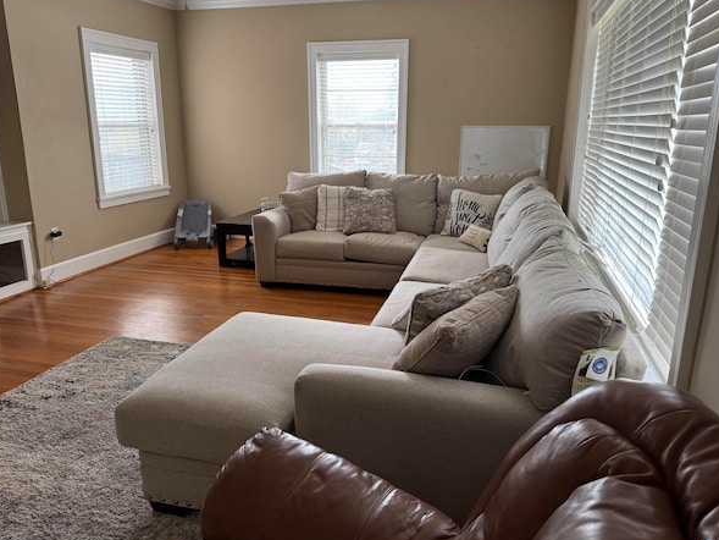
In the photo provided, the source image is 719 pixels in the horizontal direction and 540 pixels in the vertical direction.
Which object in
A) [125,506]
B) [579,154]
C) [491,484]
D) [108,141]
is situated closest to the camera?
[491,484]

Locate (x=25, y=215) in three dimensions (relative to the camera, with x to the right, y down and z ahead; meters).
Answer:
(-2.62, -0.43, 4.27)

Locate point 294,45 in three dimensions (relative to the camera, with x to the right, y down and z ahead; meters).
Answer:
(-0.65, -2.27, 5.49)

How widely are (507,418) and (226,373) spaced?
97 cm

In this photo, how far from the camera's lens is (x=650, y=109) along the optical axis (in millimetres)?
1965

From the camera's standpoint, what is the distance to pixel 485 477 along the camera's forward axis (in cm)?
154

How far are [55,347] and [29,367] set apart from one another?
0.88 ft

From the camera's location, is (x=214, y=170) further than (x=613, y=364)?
Yes

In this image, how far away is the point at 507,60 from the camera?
16.4ft

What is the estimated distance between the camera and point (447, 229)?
4379 millimetres

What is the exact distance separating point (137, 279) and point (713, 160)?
4.42m

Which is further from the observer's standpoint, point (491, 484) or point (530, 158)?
point (530, 158)

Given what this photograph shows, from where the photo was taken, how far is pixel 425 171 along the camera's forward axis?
5470mm

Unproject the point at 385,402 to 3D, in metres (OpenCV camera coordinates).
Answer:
(0.07, 0.38, 1.57)

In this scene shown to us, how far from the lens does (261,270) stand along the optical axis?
442cm

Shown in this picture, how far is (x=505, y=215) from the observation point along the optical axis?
11.5 ft

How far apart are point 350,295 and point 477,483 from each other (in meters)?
2.81

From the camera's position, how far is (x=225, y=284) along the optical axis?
4.53 meters

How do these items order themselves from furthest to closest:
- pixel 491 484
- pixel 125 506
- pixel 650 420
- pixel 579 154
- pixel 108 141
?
1. pixel 108 141
2. pixel 579 154
3. pixel 125 506
4. pixel 491 484
5. pixel 650 420

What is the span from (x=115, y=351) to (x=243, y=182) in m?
3.17

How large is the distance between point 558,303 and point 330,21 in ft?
15.3

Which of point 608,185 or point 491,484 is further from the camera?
point 608,185

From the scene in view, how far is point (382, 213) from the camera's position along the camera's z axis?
14.6 feet
